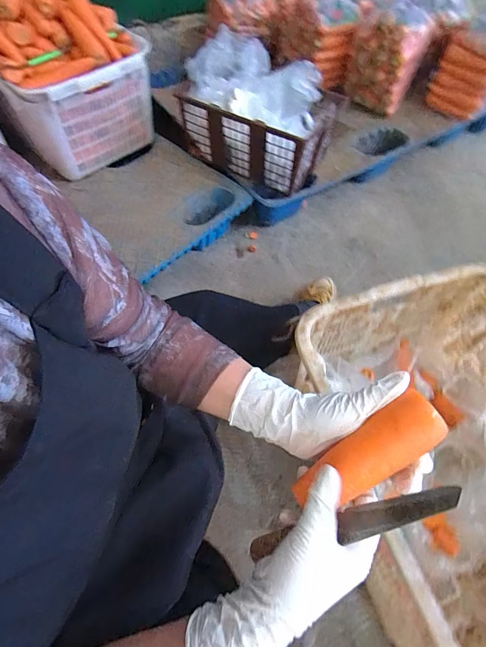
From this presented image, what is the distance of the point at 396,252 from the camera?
1.149 m

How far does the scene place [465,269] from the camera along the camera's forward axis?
700 millimetres

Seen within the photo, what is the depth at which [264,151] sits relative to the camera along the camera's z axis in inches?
39.53

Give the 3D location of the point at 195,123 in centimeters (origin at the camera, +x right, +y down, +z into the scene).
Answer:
(-14.4, -60.5, 105.6)

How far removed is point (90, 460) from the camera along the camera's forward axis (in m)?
0.272

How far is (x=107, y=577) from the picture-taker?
0.381 metres

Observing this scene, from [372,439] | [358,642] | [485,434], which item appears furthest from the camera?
[485,434]

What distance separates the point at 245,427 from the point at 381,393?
0.463 feet

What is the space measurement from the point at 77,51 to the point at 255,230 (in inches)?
26.43

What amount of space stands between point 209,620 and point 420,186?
1.476 metres

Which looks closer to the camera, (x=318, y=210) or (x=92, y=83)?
(x=92, y=83)

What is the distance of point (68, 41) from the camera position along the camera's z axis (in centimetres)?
89.5

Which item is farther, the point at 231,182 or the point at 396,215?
the point at 396,215

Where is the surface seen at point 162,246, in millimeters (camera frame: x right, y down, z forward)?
(-226, -218, 987)

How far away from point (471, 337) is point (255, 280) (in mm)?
595

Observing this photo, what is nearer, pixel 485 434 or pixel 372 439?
pixel 372 439

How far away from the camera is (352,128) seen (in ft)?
4.342

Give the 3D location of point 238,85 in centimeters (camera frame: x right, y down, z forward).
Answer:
(-1.4, -70.2, 102.7)

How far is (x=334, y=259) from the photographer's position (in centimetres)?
115.6

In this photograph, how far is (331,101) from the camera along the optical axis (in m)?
1.049

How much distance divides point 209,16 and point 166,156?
2.381 feet

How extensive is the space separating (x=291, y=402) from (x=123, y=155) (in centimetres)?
113.1

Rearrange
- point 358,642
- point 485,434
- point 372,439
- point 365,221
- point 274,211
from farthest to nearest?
point 365,221, point 274,211, point 485,434, point 358,642, point 372,439
